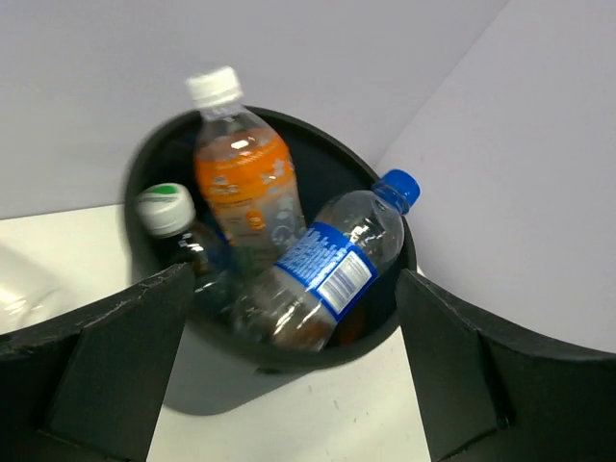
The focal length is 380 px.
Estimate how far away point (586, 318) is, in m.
0.50
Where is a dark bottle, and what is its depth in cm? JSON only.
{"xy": [183, 236], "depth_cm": 23.5}
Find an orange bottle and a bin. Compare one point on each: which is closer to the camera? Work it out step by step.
Orange bottle: pixel (245, 183), depth ~ 23.1 cm
Bin: pixel (337, 164), depth ~ 29.4 cm
Compare the depths: 23.1 < 29.4
Closer: orange bottle
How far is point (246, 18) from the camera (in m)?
0.34
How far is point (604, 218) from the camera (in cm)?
46.2
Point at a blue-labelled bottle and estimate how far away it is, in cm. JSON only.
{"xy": [328, 269], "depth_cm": 22.6}
